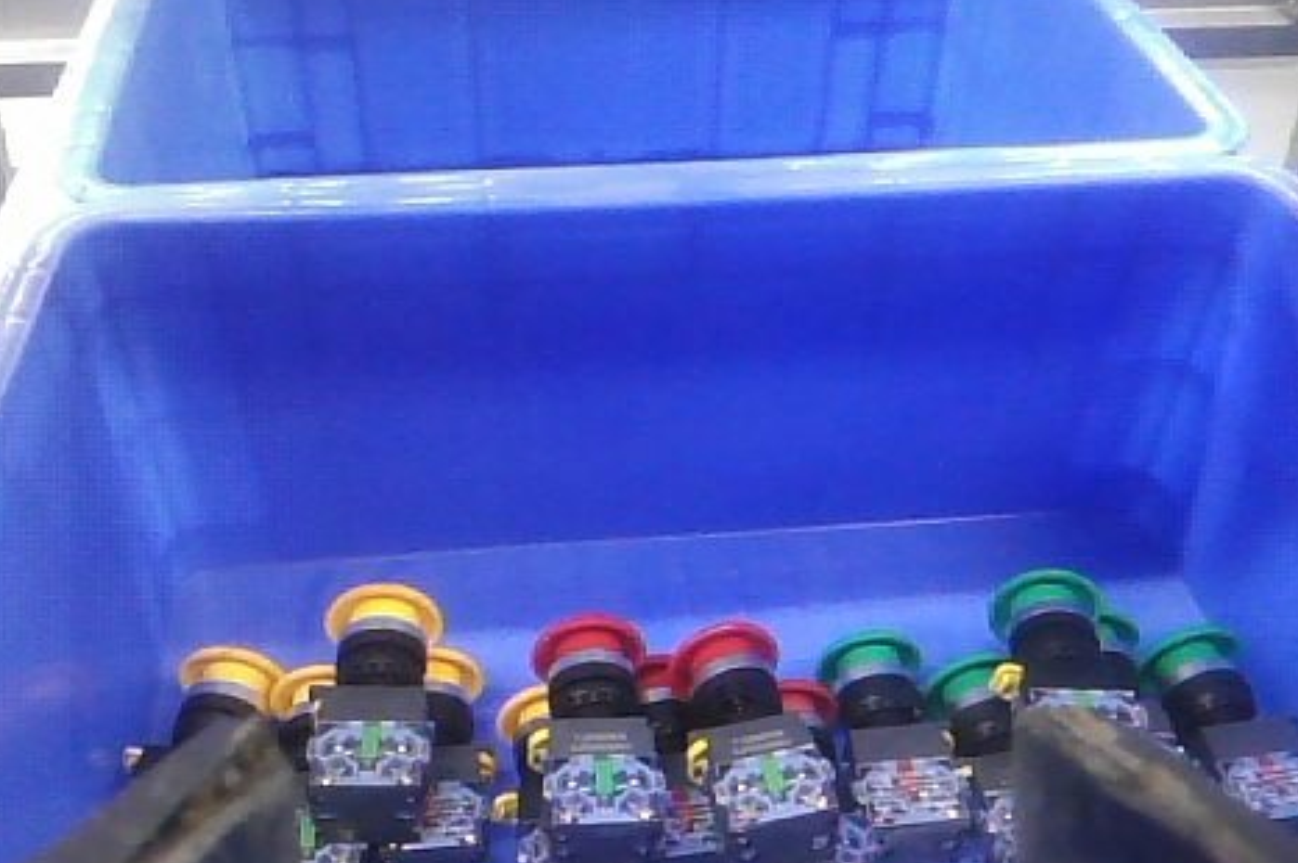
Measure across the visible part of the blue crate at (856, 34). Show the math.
Physical size ≈ 43.1 cm
Opposite edges: (104, 41), (1165, 41)
Apparent size = 1165 - 104 = 1061 px
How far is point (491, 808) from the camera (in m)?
0.442
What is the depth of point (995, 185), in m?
0.468
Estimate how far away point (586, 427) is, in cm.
51.2
